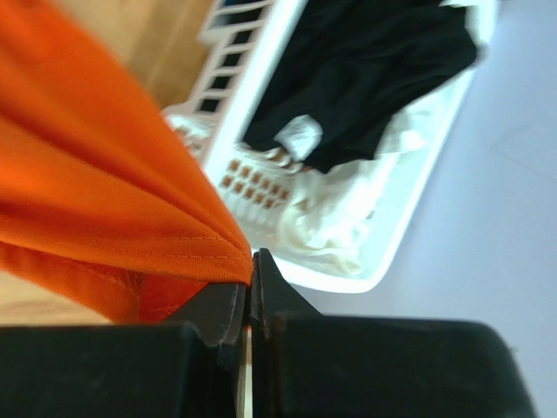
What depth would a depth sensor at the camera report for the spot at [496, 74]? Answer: 47.4 centimetres
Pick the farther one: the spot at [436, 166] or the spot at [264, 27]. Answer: the spot at [436, 166]
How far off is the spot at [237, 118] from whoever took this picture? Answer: 24.2 centimetres
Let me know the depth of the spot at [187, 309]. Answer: 8.3 centimetres
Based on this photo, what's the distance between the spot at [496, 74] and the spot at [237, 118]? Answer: 38.7 centimetres
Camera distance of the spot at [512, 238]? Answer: 41.8 centimetres
